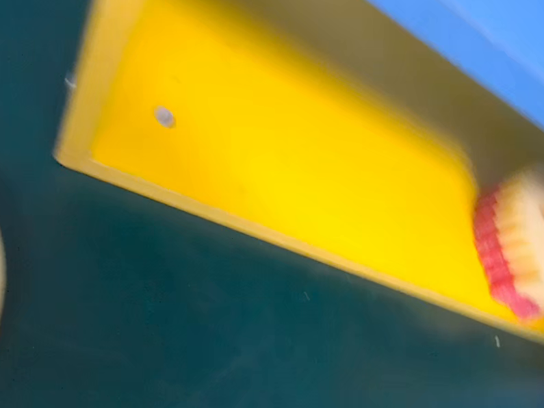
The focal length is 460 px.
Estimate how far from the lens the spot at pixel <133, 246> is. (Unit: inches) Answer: 8.5 inches, roughly.
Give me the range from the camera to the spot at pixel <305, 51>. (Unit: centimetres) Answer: Its depth is about 31.6 centimetres.
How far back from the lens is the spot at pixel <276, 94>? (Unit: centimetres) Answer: Estimated at 28.9 centimetres.
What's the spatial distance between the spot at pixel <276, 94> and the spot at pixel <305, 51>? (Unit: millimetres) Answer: Close to 43 millimetres.
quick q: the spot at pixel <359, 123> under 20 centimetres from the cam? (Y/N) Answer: N
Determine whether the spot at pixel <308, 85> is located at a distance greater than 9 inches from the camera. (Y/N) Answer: Y
